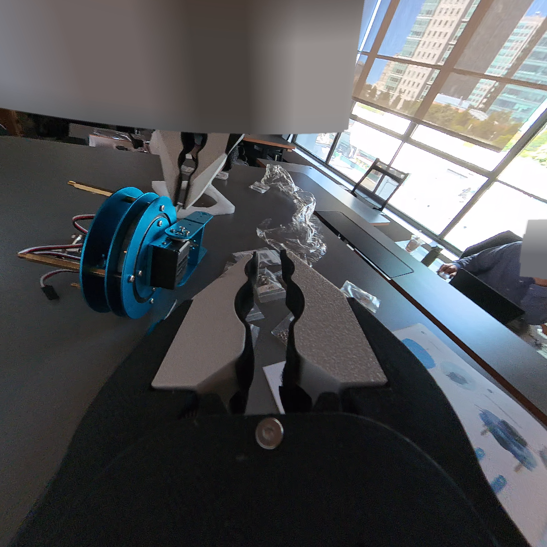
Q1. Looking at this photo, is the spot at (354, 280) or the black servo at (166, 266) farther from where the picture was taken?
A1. spot at (354, 280)

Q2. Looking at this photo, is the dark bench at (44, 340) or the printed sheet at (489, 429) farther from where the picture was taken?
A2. printed sheet

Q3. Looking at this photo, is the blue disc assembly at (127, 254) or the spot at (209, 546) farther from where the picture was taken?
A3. blue disc assembly at (127, 254)

